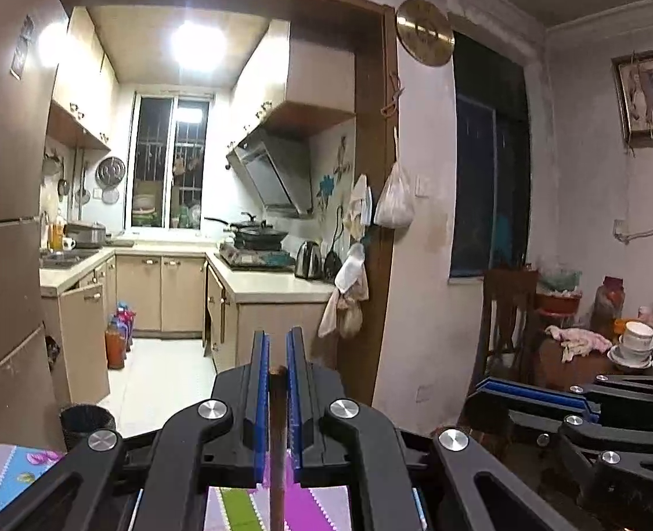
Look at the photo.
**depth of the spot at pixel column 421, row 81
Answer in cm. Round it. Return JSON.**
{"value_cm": 142}

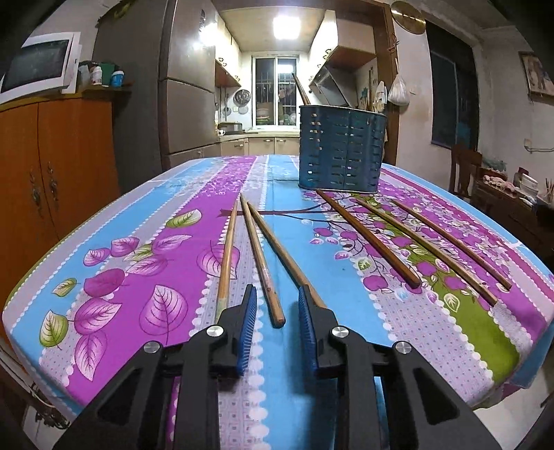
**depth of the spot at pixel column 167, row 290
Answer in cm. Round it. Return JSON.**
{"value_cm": 13}

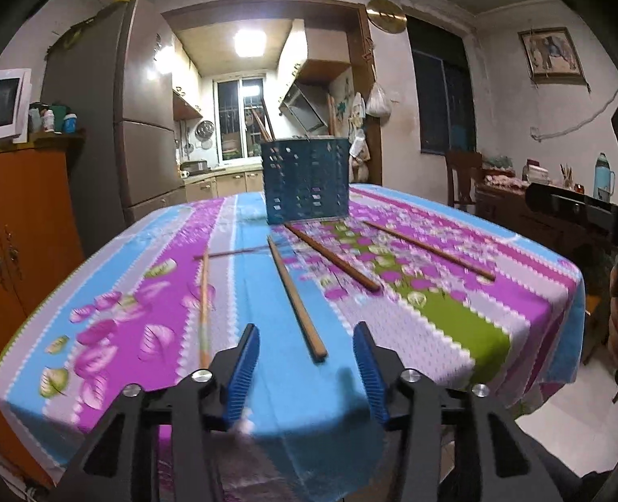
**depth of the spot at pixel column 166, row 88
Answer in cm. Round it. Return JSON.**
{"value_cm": 96}

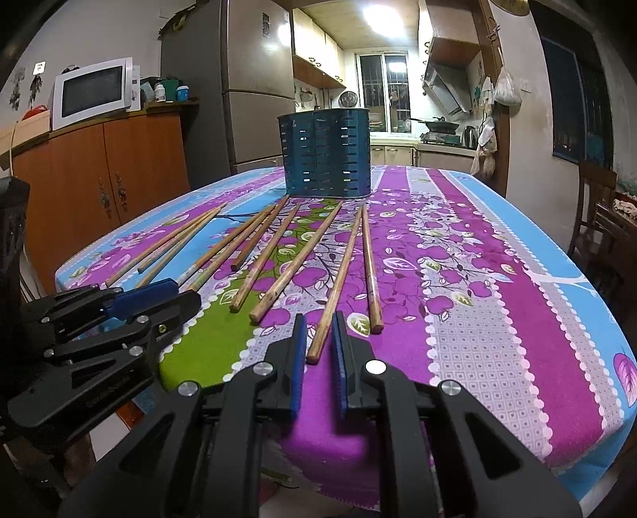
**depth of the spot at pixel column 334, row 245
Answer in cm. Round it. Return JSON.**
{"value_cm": 22}

